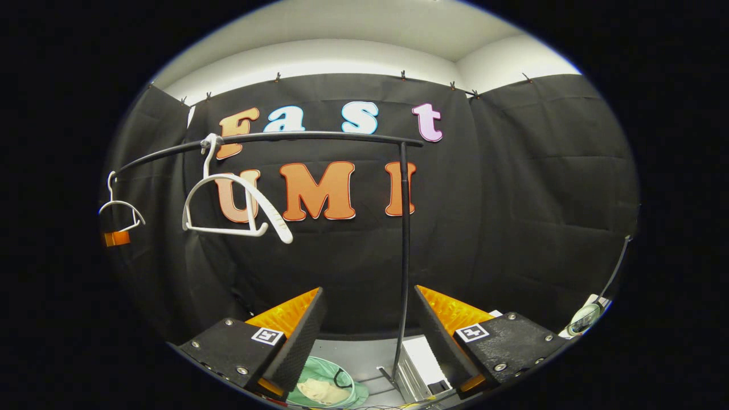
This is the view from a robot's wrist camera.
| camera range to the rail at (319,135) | 32 centimetres |
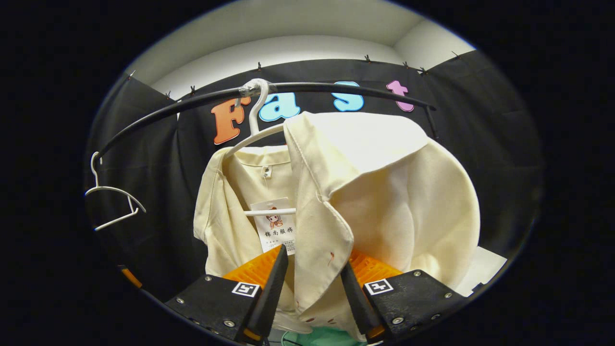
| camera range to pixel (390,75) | 80 centimetres |
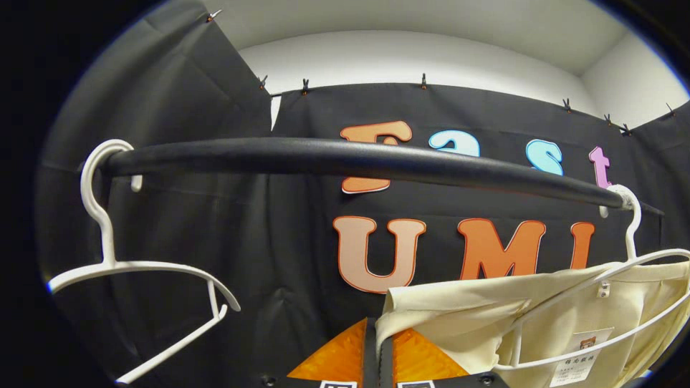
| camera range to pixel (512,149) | 71 centimetres |
